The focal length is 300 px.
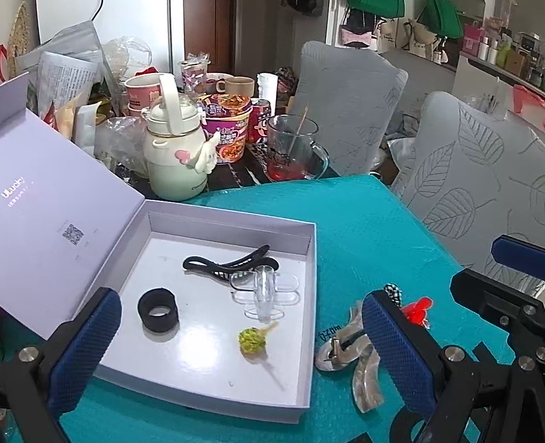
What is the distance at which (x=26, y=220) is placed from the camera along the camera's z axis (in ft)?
0.734

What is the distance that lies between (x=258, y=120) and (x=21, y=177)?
18.52 inches

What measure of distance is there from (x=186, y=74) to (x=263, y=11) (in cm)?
267.2

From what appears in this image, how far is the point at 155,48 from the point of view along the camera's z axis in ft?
2.693

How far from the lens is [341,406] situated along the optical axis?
0.245m

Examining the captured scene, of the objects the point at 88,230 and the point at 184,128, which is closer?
the point at 88,230

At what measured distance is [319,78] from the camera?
2.920 feet

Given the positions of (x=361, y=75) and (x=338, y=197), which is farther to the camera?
(x=361, y=75)

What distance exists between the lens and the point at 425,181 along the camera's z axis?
55.6 centimetres

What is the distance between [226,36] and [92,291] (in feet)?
13.297

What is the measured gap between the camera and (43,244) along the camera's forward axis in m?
0.229

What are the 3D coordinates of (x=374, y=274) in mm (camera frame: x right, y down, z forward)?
(135, 71, 376)

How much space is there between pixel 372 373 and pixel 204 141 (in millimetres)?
380

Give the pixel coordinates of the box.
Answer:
(303,313)

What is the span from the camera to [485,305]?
0.355 ft

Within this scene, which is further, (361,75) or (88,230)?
(361,75)

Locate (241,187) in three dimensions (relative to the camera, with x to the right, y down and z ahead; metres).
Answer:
(-0.050, -0.054, 0.482)

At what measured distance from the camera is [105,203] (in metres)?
0.308
